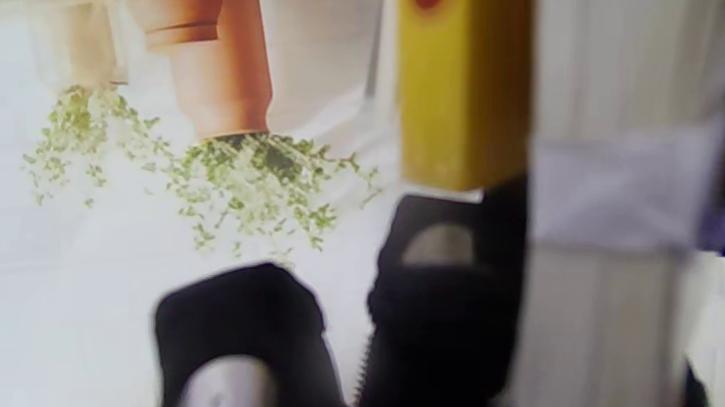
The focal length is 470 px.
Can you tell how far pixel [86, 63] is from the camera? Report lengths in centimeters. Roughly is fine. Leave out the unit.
40

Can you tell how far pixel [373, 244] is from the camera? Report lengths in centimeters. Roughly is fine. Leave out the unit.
42

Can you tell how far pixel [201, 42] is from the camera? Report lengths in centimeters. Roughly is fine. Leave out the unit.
39

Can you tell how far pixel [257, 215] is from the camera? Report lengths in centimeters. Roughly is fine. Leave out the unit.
42

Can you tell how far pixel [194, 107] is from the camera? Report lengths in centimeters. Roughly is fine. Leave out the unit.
40

